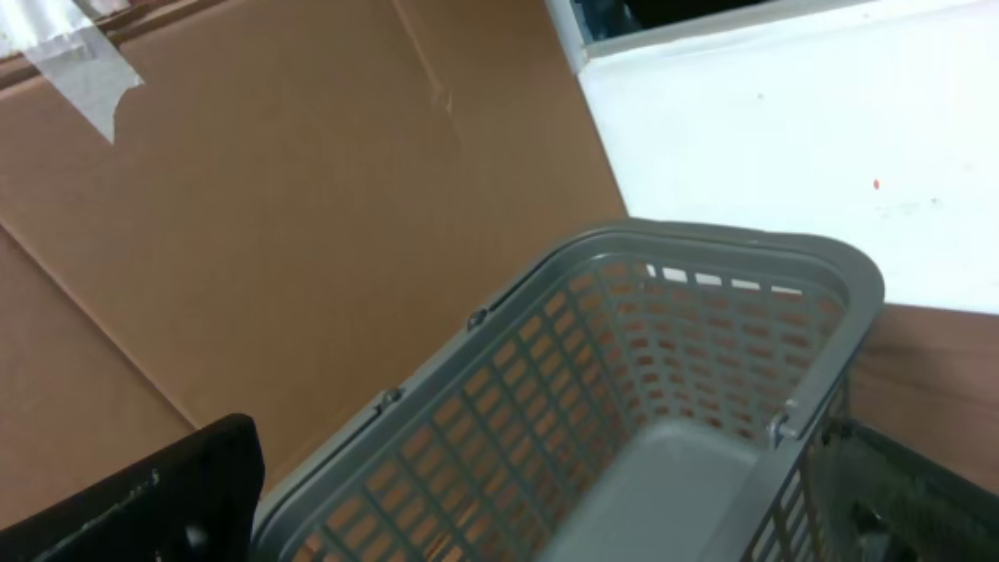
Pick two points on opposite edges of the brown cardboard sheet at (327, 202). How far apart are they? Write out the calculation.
Actual size ≈ 59.2 cm
Edge pixels: (81, 308), (578, 96)
Size in the image = √((578 − 81)² + (308 − 96)²) = 540 px
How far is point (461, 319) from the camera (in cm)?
67.4
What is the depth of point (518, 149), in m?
0.726
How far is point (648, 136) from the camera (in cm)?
78.8
